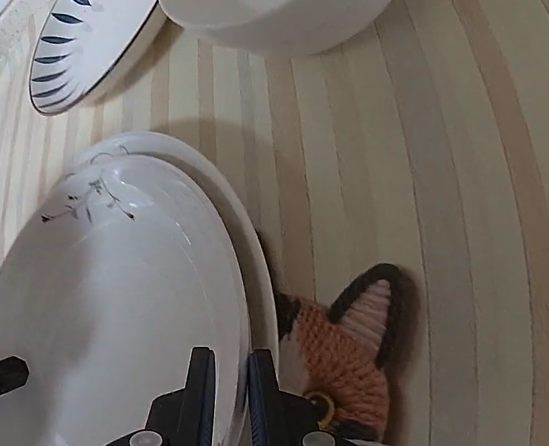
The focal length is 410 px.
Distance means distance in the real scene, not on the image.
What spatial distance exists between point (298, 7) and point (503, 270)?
110mm

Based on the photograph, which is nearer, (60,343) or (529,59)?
(529,59)

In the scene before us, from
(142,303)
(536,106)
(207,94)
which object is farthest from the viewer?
(207,94)

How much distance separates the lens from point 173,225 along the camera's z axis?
0.585 feet

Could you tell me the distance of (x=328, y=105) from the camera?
173 mm

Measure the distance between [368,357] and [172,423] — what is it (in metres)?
0.09

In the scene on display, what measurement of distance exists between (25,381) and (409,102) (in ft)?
0.84

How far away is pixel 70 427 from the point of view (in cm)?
19.9

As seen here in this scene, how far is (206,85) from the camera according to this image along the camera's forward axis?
21.3 centimetres

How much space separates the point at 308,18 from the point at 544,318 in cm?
12.8

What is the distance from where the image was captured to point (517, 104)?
0.13 meters

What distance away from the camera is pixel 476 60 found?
142mm

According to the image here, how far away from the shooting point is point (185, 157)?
0.556ft

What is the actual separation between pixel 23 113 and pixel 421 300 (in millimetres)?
392

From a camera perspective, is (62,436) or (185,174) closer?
(185,174)

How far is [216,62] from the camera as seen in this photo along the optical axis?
0.21 m

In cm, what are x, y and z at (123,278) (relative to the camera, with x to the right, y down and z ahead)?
(-7.6, 2.8, 19.8)

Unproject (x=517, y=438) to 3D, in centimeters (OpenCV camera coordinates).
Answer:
(8.7, 7.1, 11.1)

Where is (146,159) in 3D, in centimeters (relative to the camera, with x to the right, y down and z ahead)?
(-5.6, -2.9, 17.7)

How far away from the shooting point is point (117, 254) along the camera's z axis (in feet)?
0.66

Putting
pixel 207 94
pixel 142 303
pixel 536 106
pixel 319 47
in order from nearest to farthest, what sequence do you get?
1. pixel 536 106
2. pixel 319 47
3. pixel 142 303
4. pixel 207 94

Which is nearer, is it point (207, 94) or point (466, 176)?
point (466, 176)
